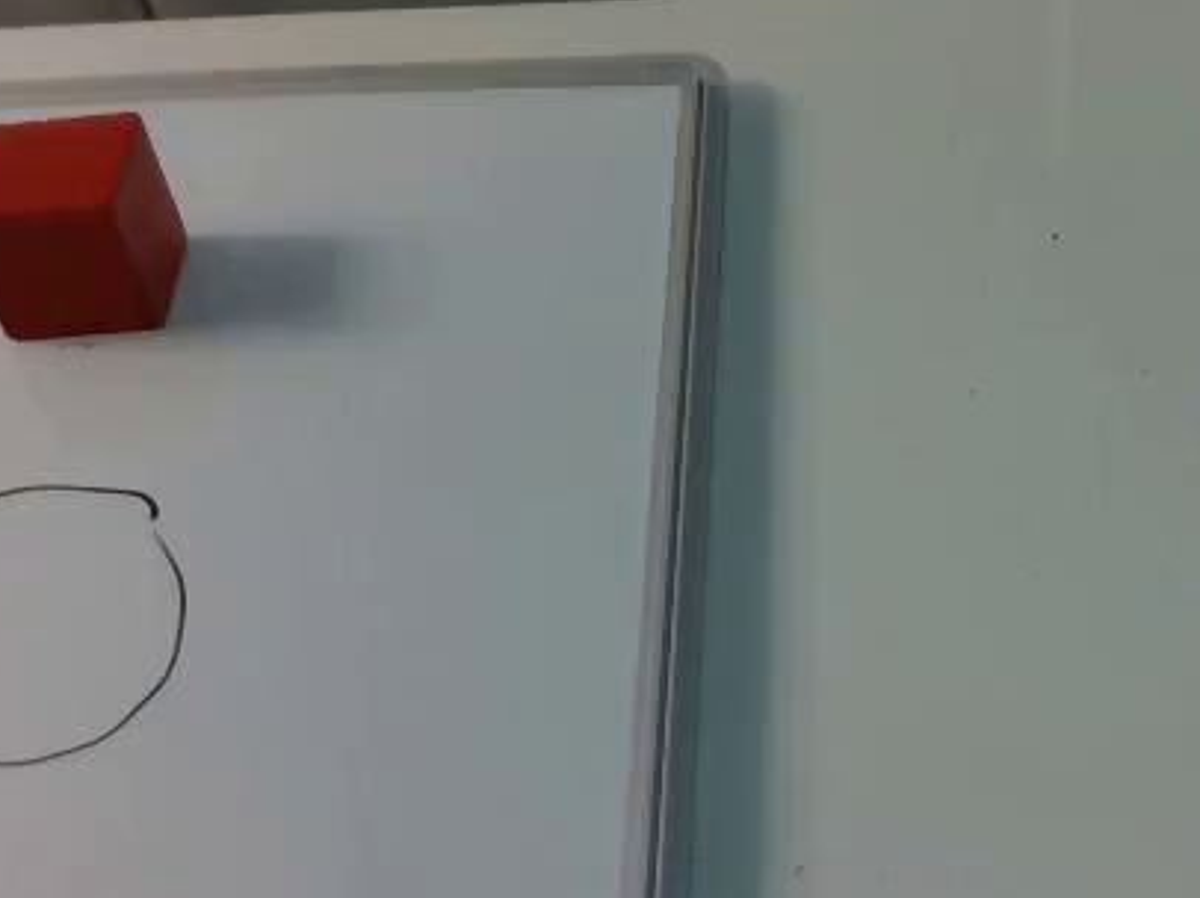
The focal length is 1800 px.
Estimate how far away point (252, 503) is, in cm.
52.9
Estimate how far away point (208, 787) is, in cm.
46.4
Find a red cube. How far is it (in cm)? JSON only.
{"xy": [66, 214], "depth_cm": 54.5}
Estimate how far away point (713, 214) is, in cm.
60.9
